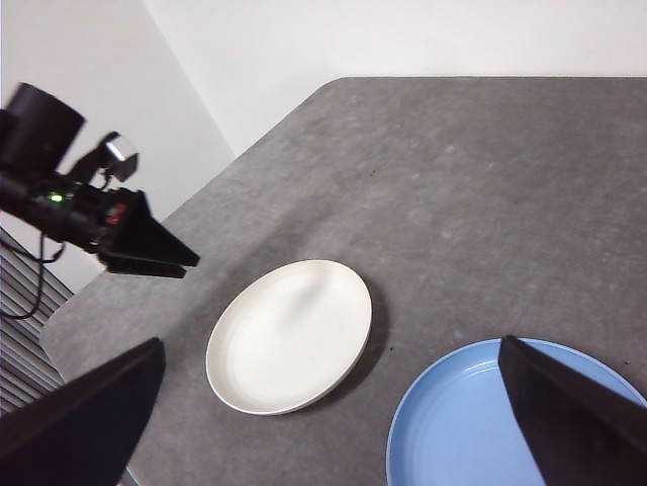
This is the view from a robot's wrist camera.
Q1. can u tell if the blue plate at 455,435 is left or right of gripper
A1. right

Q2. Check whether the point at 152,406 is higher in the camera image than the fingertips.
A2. no

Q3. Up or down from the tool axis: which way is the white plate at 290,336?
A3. down

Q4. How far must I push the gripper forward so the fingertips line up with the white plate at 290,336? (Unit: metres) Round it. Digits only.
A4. 0.35

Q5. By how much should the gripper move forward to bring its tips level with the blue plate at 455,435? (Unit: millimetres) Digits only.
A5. 190

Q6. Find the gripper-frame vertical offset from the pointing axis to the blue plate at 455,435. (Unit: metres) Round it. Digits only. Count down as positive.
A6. 0.21

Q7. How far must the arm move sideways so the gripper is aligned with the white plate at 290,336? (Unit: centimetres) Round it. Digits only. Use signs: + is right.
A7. -5

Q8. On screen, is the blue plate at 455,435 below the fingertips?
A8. yes

